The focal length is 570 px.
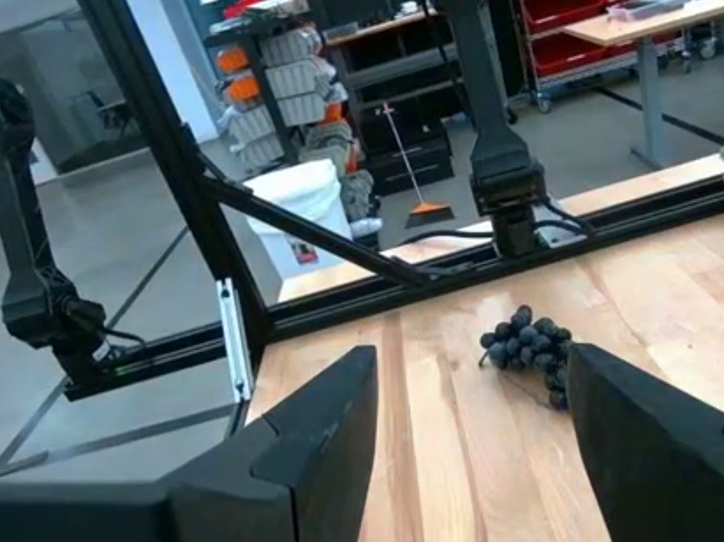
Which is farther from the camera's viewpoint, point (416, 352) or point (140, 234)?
point (140, 234)

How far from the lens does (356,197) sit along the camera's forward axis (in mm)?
2981

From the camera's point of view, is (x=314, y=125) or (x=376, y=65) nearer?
(x=314, y=125)

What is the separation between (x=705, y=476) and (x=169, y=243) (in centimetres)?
400.3

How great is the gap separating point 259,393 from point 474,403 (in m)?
0.263

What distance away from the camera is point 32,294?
0.719 metres

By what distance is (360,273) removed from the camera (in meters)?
0.825

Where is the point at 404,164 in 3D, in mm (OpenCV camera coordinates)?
(275, -672, 3582)

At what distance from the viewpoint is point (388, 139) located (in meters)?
3.818

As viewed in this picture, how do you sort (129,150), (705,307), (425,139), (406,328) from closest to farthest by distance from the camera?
(705,307) < (406,328) < (425,139) < (129,150)

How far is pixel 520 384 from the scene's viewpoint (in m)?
0.534

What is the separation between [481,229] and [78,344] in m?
0.567

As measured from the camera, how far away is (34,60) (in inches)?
197.85

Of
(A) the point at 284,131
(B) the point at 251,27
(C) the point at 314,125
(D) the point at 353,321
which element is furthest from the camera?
(C) the point at 314,125

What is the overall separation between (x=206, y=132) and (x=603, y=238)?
502.0 cm

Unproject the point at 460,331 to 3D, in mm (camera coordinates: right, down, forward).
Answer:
(115, 70, 648)

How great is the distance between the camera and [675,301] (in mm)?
561

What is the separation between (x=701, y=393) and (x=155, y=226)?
168.69 inches

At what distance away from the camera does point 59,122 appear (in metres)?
5.216

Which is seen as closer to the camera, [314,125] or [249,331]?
[249,331]

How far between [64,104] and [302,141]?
338.1 centimetres

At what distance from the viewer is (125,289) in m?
3.398

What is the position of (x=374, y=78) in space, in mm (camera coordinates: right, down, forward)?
(96, -1367, 4036)
